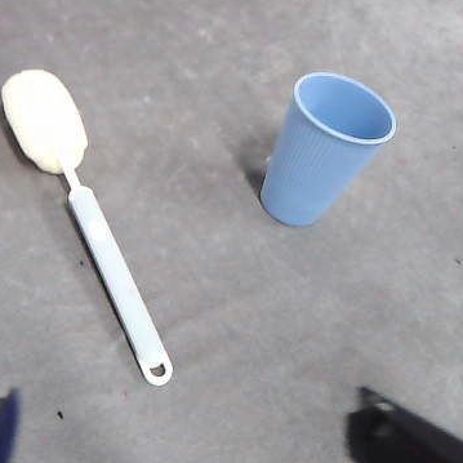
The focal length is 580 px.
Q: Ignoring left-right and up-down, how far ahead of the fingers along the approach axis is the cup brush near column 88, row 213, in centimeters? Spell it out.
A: thirty-one centimetres
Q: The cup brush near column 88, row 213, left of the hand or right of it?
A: left
